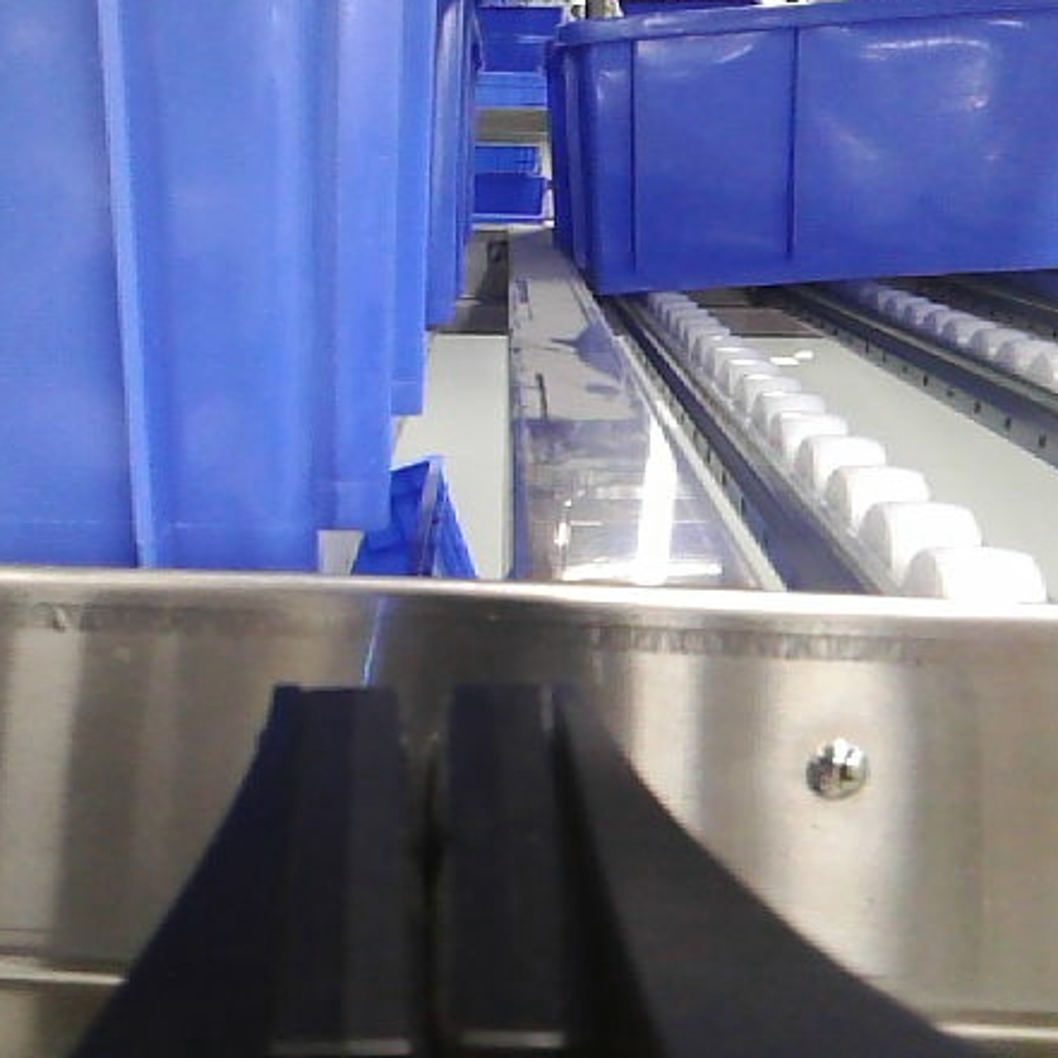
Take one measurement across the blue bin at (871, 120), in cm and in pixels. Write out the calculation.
True size ~ 17.0 cm
Edges: (865, 0), (880, 273)
Size in the image = sqrt((880 - 865)**2 + (273 - 0)**2) = 273 px
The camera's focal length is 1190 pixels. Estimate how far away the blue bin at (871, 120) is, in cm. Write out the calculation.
Depth = focal length * true size / size in the image = 1190 * 17.0 / 273 = 74.1 cm
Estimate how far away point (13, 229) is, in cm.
19.1
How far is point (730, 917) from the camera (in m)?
0.076
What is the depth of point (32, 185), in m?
0.188
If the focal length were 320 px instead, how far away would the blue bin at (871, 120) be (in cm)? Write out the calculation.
Depth = focal length * true size / size in the image = 320 * 17.0 / 273 = 19.9 cm
